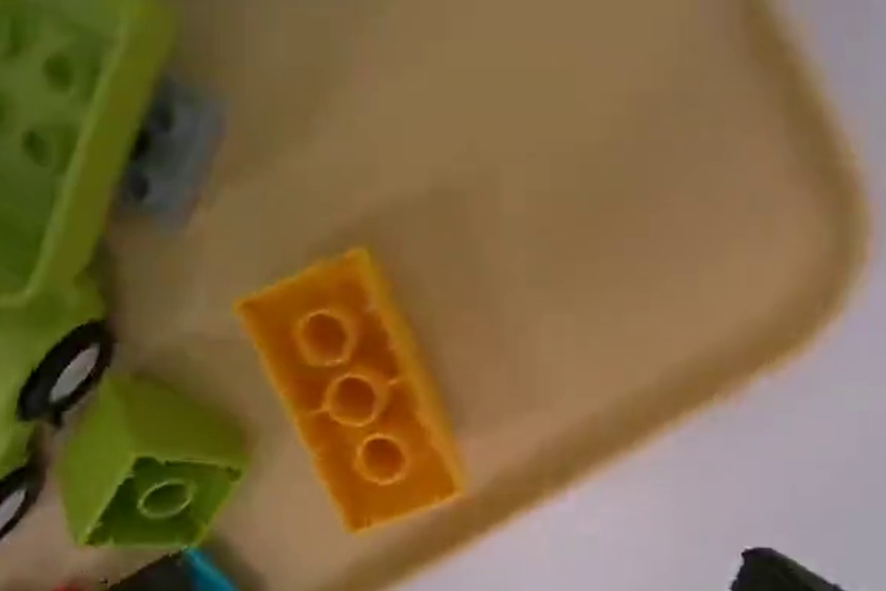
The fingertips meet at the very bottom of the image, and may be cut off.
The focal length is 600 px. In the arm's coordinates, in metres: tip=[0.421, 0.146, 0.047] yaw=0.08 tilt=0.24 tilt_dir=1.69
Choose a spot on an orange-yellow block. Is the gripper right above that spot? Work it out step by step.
Orange-yellow block: pixel (331, 334)
Going straight down, the gripper lands at: (469, 440)
Offset right in the image ~ -0.031 m
Offset up in the image ~ 0.033 m
Image right, in the arm's axes = (cos(yaw), sin(yaw)) = (cos(0.08), sin(0.08)) = (0.997, 0.080)
Image up, in the arm's axes = (-sin(yaw), cos(yaw)) = (-0.080, 0.997)
Move = offset right * image right + offset up * image up = -0.031 * (0.997, 0.080) + 0.033 * (-0.080, 0.997) = (-0.034, 0.030) m
Goal = tip + move = (0.421, 0.146) + (-0.034, 0.030) = (0.387, 0.176) m
Distance to move = sqrt((-0.034)**2 + 0.030**2) = 0.045 m
Lined up (within 0.02 m)? 0.045 >= 0.02, so no
